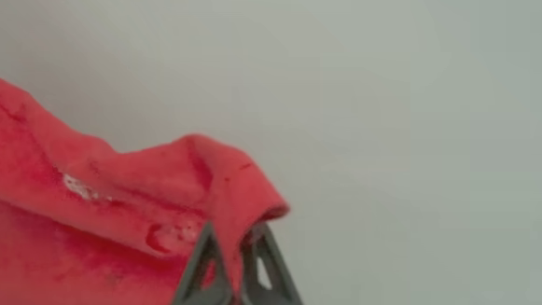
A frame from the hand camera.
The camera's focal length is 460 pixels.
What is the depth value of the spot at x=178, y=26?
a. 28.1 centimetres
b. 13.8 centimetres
a.
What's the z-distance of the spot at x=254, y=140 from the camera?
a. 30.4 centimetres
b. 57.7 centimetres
a.
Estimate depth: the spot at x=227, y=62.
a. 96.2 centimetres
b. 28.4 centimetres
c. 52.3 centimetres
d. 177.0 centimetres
b.
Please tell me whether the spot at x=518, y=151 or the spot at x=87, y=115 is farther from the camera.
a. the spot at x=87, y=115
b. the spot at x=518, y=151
a.
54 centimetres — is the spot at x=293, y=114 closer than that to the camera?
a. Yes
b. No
a.
